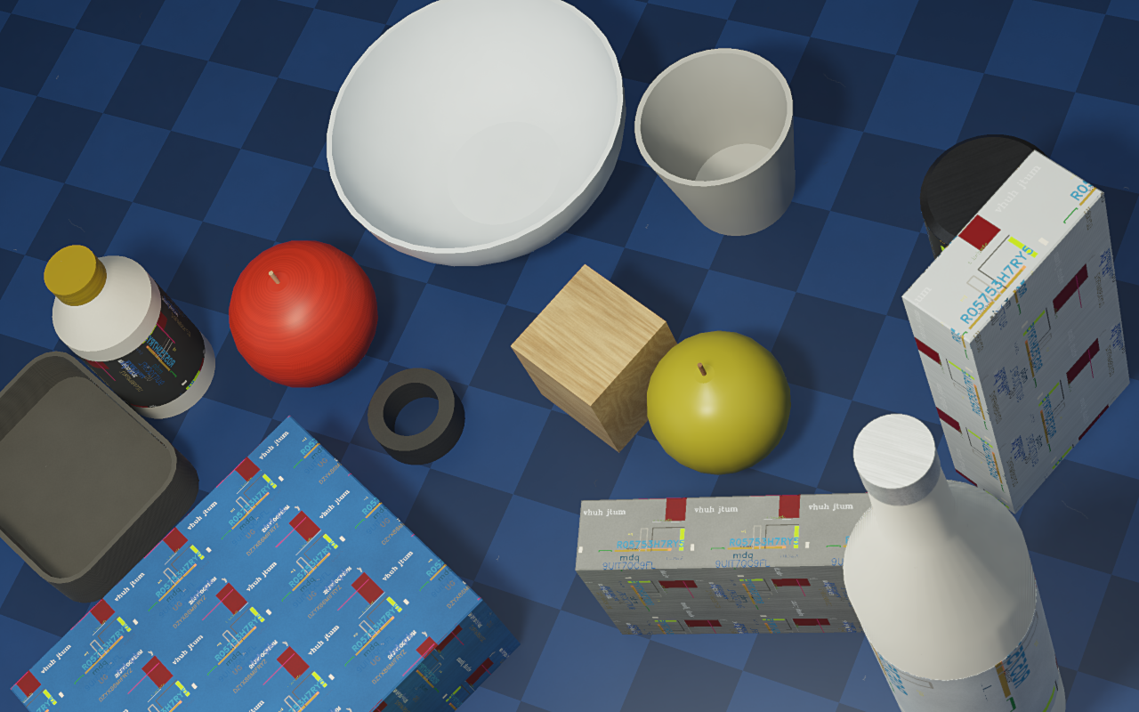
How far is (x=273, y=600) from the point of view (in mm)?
1162

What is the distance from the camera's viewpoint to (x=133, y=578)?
1190 millimetres

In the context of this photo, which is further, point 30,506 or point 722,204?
point 30,506

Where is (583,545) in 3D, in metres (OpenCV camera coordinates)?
(0.007, 0.090, 1.101)

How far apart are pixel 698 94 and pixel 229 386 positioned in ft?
1.028

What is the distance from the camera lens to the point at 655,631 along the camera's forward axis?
3.826 feet

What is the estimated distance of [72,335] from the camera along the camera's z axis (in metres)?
1.237

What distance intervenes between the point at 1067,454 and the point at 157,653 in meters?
0.469

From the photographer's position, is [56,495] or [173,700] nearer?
[173,700]

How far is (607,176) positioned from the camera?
1247mm

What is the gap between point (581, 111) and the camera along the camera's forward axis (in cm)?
131.2

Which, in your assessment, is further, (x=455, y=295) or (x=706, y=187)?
(x=455, y=295)

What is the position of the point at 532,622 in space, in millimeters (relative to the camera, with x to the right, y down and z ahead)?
(-19, 138, 1192)

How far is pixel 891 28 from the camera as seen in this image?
51.02 inches

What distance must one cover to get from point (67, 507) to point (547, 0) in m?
0.393

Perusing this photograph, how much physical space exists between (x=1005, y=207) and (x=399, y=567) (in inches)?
13.99

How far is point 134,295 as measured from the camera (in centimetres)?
123.6

